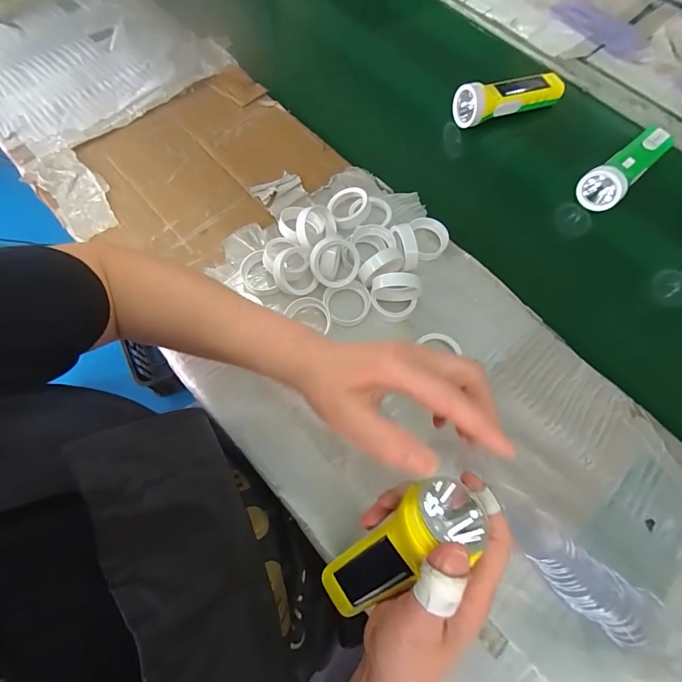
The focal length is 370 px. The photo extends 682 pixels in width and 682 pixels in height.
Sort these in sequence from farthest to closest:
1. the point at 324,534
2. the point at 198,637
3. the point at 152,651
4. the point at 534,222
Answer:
the point at 534,222
the point at 324,534
the point at 198,637
the point at 152,651

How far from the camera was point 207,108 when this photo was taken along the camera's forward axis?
0.540 meters

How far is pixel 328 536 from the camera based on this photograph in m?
0.343

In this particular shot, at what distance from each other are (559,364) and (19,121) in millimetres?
764

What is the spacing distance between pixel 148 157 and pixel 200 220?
0.131m

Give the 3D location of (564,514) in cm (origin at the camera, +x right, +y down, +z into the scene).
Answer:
(21.1, 16.4, 35.1)

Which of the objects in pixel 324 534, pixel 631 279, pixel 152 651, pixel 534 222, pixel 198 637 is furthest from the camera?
pixel 534 222

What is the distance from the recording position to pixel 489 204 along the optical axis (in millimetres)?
636

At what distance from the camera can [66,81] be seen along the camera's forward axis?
550 millimetres

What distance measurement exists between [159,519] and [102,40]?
2.411ft

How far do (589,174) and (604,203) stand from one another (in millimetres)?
45

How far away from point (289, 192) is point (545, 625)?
0.531 meters

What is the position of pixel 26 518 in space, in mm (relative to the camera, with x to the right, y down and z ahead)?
(-134, 76, 159)

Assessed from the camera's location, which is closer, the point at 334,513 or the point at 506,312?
the point at 334,513

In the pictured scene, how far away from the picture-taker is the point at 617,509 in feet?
1.176

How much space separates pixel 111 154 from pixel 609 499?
2.331ft

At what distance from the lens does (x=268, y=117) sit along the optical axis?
0.542 meters

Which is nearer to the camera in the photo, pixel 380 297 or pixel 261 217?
pixel 380 297

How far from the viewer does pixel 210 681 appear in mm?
178

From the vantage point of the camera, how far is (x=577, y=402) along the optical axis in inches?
15.53

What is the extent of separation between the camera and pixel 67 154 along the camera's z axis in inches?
19.32

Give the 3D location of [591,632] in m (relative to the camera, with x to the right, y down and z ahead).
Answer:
(0.215, 0.250, 0.319)

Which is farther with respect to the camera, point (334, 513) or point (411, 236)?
point (411, 236)
